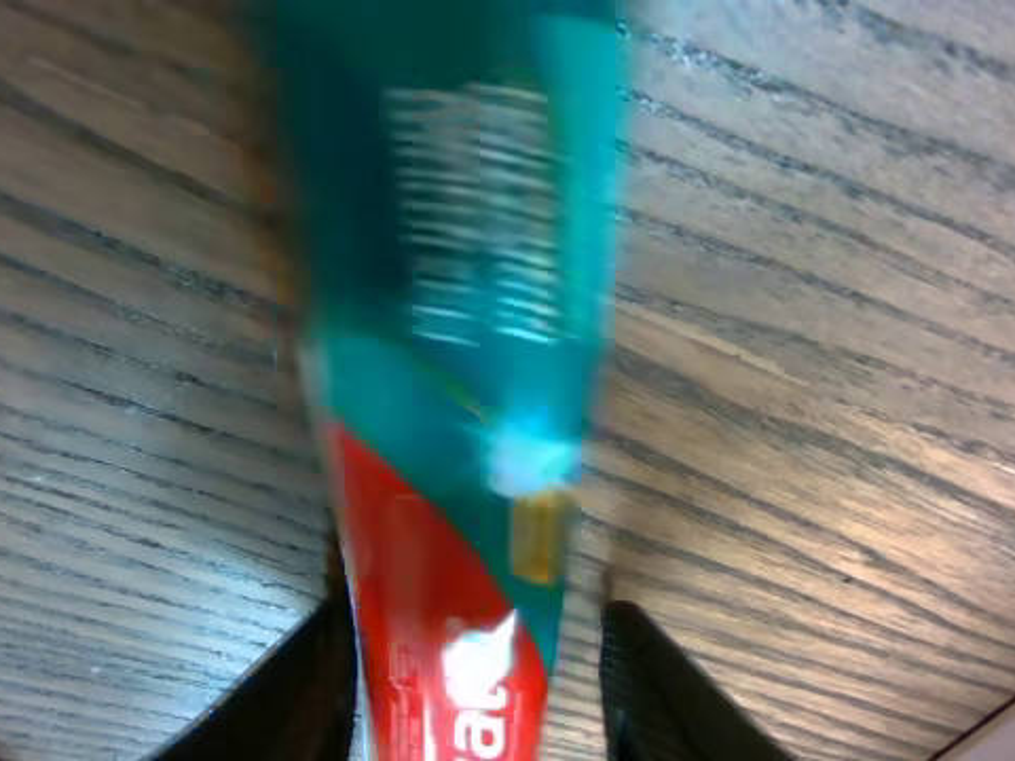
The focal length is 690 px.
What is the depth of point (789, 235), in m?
0.072
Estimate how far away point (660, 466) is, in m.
0.086
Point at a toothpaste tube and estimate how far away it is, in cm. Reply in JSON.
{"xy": [449, 115], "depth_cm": 6.1}
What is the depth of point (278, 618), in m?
0.093
